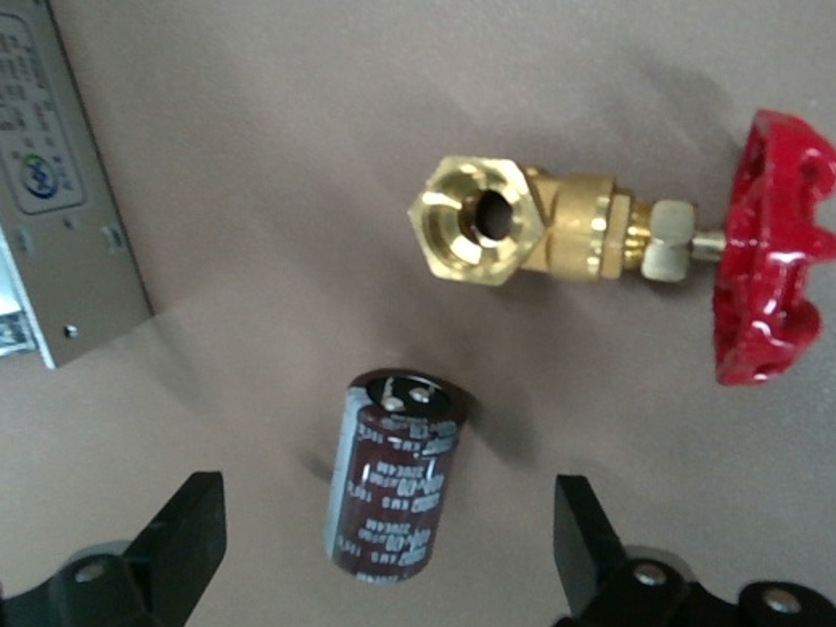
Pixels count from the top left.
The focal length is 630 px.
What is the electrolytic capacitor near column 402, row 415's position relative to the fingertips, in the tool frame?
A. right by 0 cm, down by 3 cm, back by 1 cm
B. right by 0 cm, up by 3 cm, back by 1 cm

B.

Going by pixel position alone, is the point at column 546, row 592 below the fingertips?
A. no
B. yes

B.

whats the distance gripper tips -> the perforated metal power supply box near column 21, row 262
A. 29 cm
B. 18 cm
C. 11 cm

C.

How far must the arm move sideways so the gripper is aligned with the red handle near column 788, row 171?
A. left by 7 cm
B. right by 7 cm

B.

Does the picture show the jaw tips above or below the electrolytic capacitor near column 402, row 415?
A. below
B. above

A.

